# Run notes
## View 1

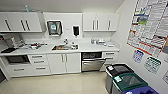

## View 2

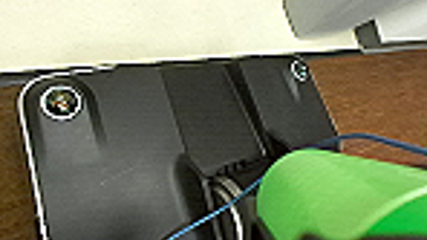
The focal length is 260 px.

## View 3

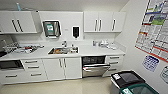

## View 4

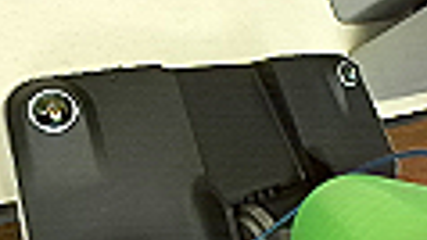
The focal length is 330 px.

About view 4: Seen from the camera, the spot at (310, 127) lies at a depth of 57.8 cm.
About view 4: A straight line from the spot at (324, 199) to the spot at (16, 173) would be 37.8 cm long.
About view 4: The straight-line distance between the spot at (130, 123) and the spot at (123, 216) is 12.7 cm.
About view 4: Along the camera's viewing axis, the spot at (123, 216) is 41.9 cm out.
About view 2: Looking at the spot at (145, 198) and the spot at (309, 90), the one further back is the spot at (309, 90).
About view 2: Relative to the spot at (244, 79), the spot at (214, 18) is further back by 21.3 cm.
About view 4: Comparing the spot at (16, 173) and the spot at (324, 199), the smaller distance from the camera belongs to the spot at (324, 199).
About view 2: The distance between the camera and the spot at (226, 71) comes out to 63.4 cm.
